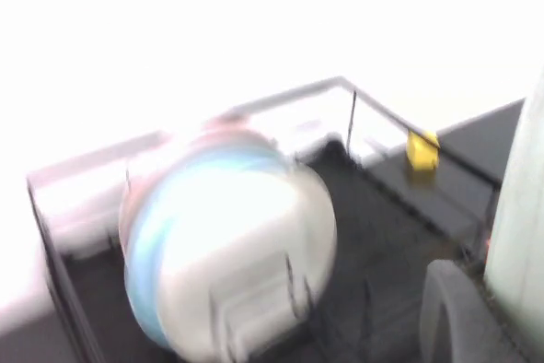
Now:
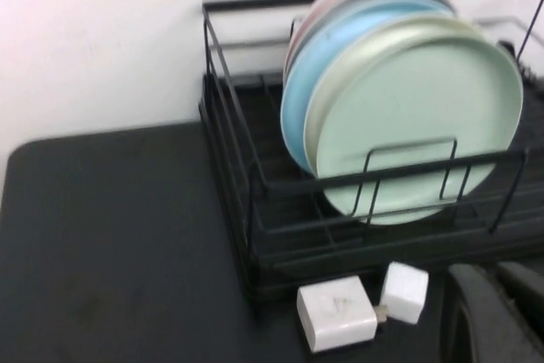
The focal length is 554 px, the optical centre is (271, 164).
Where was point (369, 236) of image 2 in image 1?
out of view
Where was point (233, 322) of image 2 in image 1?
out of view
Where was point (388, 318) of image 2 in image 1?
out of view
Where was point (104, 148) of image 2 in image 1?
out of view
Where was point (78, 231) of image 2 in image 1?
out of view
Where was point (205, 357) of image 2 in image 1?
out of view
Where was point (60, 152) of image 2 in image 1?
out of view
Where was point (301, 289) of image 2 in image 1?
out of view
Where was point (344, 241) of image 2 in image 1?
out of view
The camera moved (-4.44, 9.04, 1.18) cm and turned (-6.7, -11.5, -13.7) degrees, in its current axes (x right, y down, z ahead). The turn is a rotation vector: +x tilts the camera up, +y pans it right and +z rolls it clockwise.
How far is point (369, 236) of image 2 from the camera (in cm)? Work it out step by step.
Same point in image 1: out of view, so can't triangulate
Depth: about 54.4 cm
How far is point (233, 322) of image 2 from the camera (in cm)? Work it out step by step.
Same point in image 1: out of view, so can't triangulate
Depth: about 48.3 cm
